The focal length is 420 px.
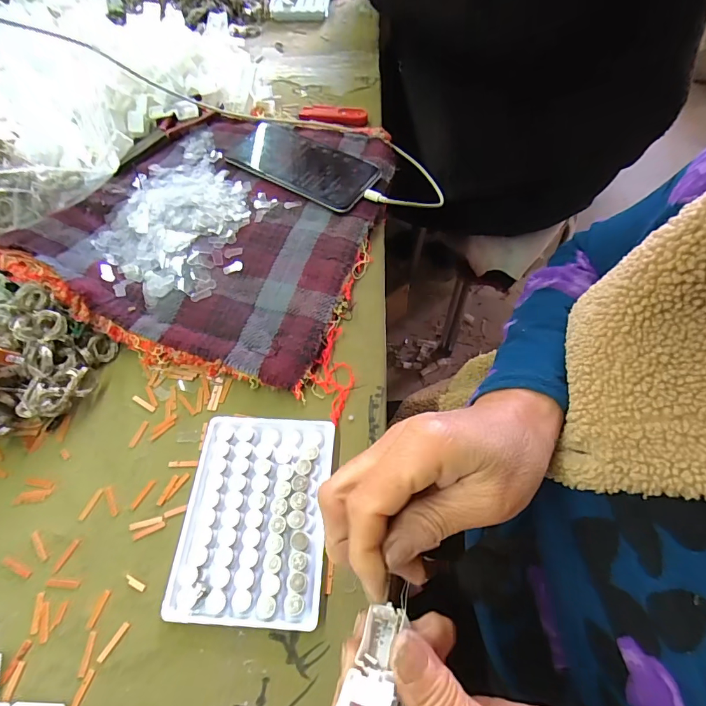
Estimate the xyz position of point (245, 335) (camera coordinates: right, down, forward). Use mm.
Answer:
(-88, -14, 343)

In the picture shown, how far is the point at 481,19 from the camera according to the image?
1.997 ft

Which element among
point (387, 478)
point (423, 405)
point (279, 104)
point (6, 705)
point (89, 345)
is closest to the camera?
point (387, 478)

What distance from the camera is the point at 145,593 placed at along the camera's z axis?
0.26 m

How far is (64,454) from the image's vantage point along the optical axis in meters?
0.31

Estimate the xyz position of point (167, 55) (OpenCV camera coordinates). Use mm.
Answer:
(-232, -372, 526)

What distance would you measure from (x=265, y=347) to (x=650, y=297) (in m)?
0.26

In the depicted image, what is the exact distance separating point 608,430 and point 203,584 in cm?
24.6

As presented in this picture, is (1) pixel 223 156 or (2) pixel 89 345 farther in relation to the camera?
(1) pixel 223 156

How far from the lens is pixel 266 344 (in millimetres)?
337

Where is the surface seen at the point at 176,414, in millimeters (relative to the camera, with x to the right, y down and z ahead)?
(-137, 48, 325)

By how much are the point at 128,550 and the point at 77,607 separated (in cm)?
3.9

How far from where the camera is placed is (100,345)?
351 mm

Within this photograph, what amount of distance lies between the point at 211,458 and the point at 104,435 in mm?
93

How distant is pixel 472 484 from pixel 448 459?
0.061 feet

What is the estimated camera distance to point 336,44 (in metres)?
0.65

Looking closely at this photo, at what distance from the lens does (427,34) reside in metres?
0.66

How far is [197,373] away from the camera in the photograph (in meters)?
0.34

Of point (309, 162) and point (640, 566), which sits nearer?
point (640, 566)

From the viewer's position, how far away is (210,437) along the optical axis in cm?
30.4

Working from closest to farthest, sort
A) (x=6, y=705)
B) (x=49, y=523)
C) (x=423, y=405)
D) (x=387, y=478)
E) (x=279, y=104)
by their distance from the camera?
(x=387, y=478) → (x=6, y=705) → (x=49, y=523) → (x=423, y=405) → (x=279, y=104)

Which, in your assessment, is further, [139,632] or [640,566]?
[139,632]

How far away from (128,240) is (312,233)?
17.2 cm
